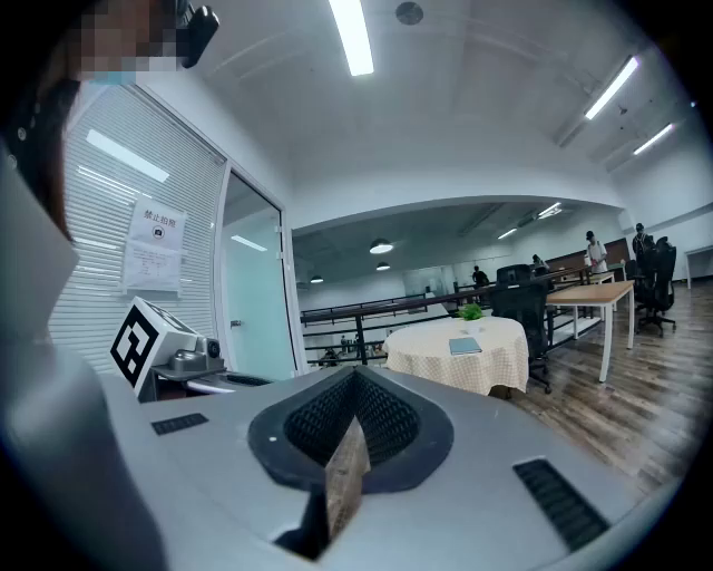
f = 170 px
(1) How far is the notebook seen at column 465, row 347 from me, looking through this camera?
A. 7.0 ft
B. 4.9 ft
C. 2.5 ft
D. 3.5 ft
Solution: C. 2.5 ft
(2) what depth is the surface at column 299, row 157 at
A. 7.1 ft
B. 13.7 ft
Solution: A. 7.1 ft
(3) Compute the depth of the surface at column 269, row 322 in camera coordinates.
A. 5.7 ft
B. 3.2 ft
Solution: A. 5.7 ft
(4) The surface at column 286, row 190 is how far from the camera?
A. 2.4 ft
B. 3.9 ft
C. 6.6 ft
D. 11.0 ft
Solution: C. 6.6 ft
